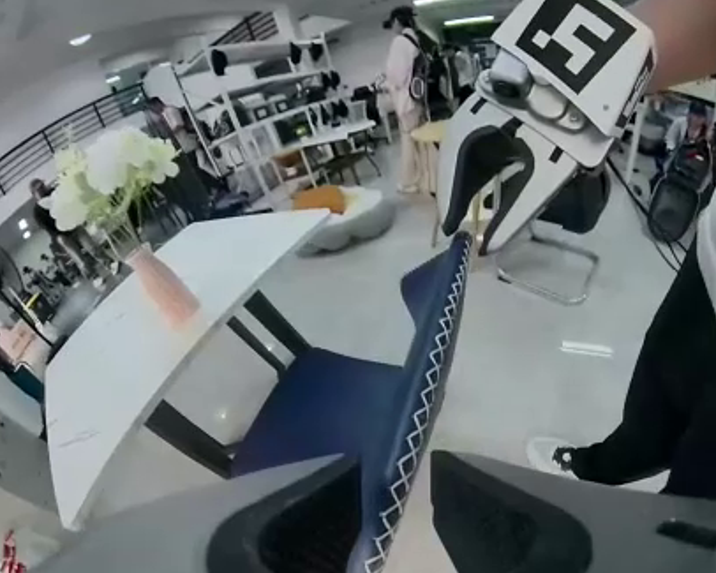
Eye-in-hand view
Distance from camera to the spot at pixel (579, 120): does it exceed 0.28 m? nope
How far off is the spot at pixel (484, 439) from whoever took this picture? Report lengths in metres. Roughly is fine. 0.7
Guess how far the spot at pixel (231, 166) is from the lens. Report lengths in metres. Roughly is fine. 2.8
